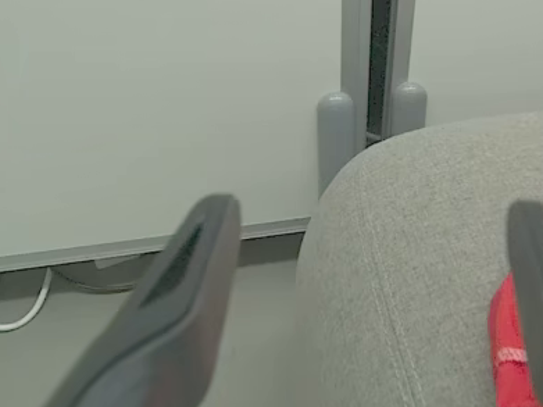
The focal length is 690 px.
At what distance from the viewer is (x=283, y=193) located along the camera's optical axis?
76.9 centimetres

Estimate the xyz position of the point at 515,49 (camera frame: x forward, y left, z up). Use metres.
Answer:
(0.698, -0.260, 0.166)

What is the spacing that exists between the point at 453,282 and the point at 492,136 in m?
0.141

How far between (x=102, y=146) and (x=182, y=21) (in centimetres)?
15.5

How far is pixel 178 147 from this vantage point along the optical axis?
717 millimetres

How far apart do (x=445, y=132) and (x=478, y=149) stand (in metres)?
0.037

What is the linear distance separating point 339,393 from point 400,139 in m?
0.188

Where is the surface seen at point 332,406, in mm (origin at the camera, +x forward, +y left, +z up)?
(339, -30, -100)

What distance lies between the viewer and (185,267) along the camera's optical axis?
0.318ft

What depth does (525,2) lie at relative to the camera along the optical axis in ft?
2.183

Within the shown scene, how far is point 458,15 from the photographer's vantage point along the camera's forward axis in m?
0.668

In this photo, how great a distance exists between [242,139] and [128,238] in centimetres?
17.1

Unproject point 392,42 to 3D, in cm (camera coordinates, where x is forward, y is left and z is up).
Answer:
(68.0, -12.1, 16.4)

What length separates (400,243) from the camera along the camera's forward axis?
0.356m

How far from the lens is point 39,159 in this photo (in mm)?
705

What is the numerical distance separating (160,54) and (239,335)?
0.311 meters

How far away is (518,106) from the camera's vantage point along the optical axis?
74.3cm

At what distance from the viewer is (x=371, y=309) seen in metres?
0.338
